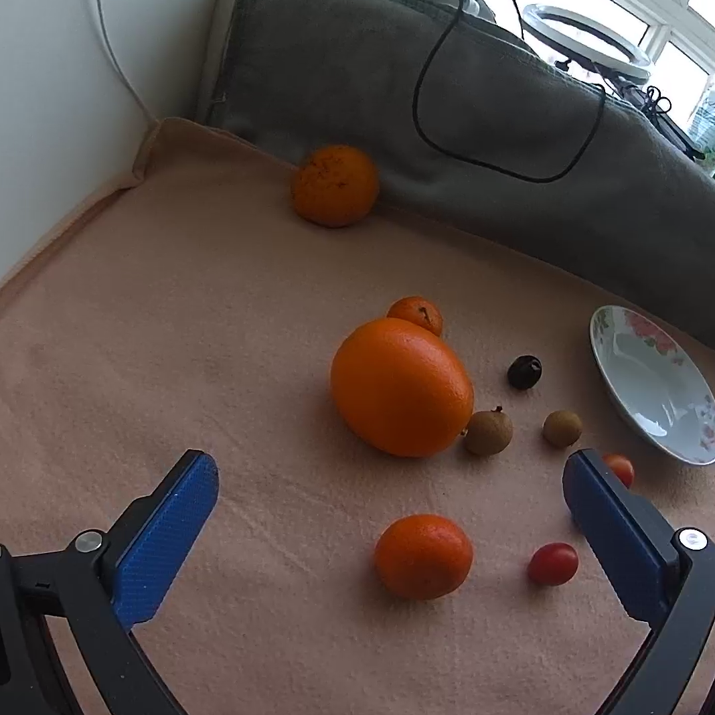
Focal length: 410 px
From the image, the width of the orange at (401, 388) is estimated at 7.3 centimeters.
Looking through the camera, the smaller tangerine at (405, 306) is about 26.0 centimeters away.
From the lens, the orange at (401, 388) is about 18.6 centimeters away.
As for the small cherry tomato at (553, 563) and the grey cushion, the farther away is the grey cushion.
